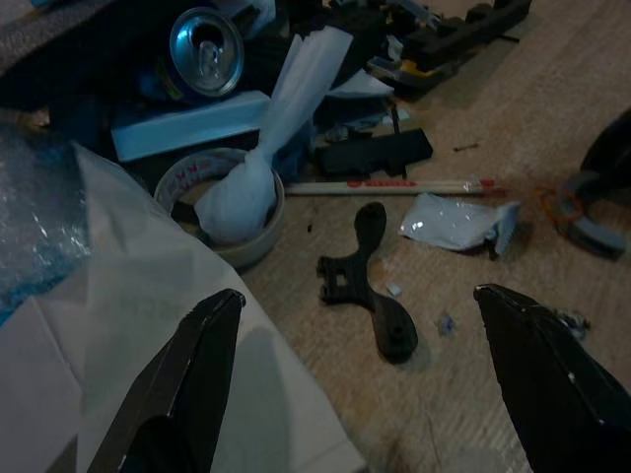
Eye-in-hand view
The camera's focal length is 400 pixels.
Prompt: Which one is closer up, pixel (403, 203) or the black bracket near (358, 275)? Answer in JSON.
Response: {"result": "black bracket near (358, 275)"}

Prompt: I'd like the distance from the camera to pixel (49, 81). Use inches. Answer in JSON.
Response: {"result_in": 7.6}

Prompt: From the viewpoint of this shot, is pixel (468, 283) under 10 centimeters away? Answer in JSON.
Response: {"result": false}

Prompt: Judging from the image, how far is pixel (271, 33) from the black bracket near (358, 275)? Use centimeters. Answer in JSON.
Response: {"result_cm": 26.6}

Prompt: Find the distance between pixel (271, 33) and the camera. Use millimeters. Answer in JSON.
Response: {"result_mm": 381}

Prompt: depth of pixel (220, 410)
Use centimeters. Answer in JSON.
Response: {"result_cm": 9.0}

